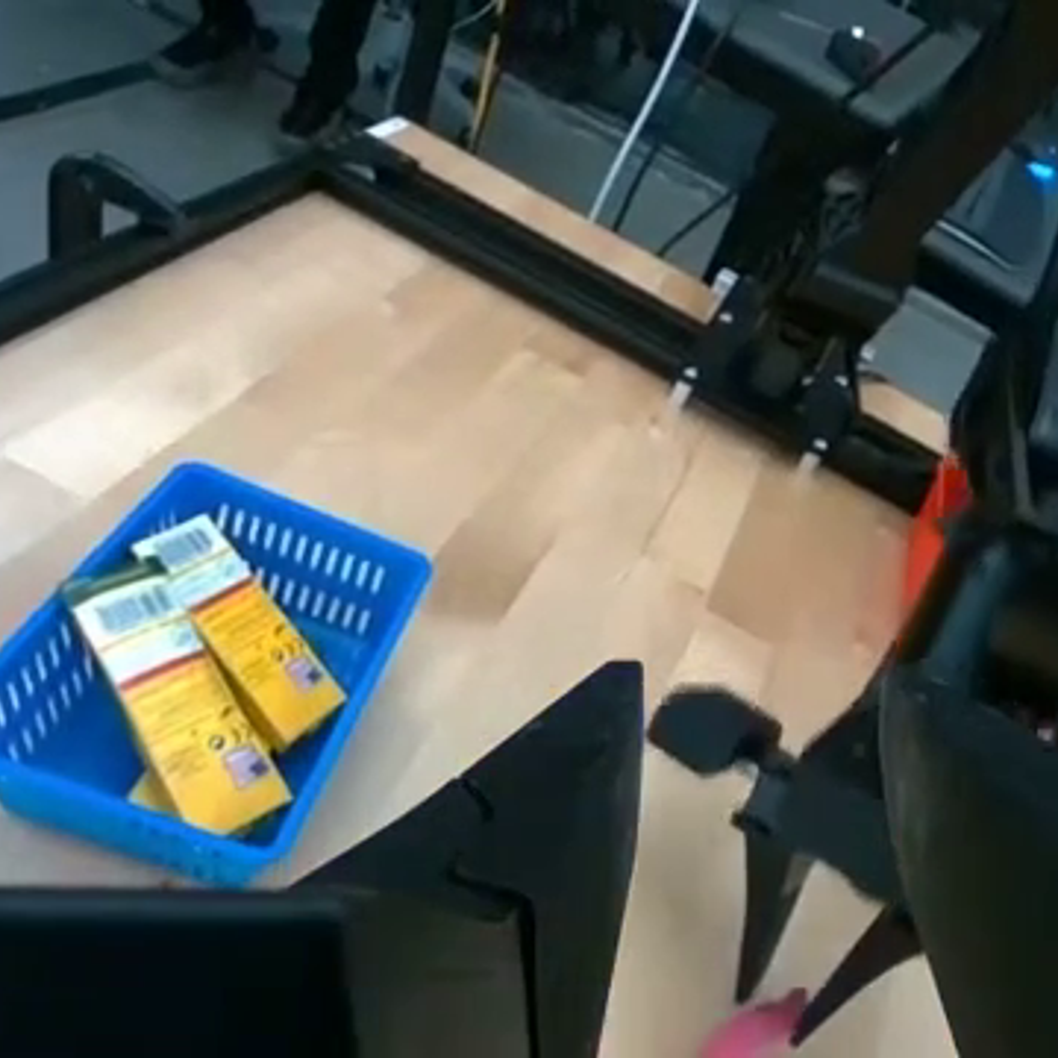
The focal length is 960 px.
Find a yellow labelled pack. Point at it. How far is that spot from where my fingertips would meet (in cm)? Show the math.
Where the fingertips would meet: at (758, 705), depth ≈ 11.0 cm
Yellow labelled pack: at (292, 695), depth ≈ 37.7 cm
Ahead = object depth - fingertip depth = 37.7 - 11.0 = 26.7 cm
Right of the fingertips ≈ -16.0 cm
Down from the fingertips ≈ 4.3 cm
Distance = √(ahead² + right² + down²) = √(26.7² + (-16.0)² + 4.3²) = 31.4 cm
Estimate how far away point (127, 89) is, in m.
2.32
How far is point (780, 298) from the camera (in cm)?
65.6
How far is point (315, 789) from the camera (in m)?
0.33
